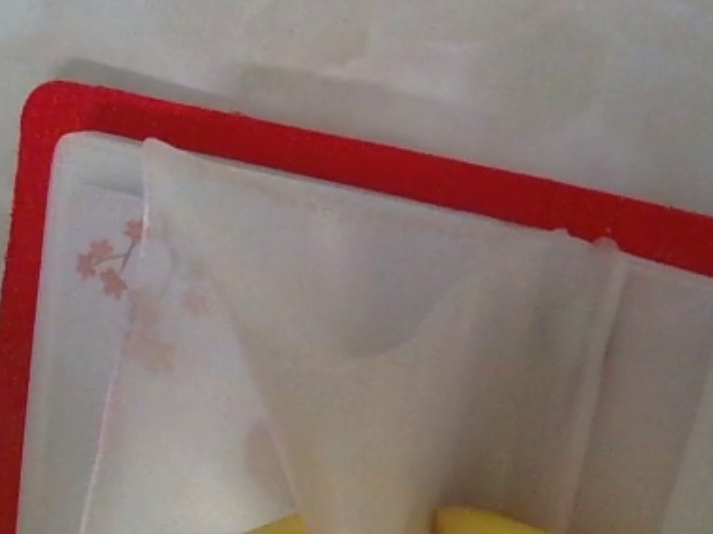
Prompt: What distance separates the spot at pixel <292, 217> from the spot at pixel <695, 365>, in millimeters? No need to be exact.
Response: Looks like 51mm.

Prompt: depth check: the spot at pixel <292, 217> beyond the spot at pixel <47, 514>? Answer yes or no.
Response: No

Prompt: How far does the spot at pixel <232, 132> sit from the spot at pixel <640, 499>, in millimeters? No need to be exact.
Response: Approximately 68mm.

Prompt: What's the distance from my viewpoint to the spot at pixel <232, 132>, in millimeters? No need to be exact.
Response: It's roughly 98mm from the lens.

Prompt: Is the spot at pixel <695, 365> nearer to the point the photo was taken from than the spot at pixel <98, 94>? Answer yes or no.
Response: Yes

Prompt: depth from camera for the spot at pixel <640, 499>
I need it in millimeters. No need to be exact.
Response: It's about 86mm away.

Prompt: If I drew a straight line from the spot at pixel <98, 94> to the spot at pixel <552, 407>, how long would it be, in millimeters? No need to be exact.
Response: About 73mm, straight-line.

